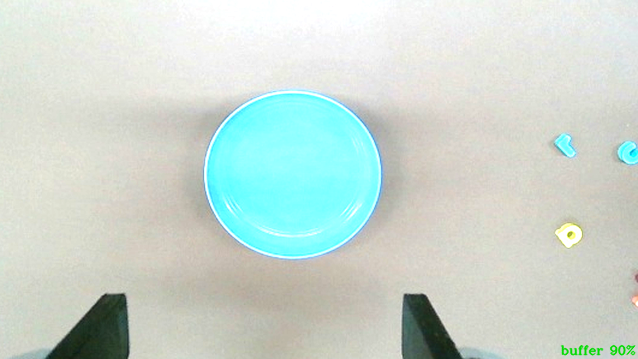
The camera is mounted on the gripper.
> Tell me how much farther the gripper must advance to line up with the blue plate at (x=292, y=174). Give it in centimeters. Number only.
37.9
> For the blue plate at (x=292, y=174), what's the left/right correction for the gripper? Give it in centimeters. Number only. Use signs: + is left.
-0.6
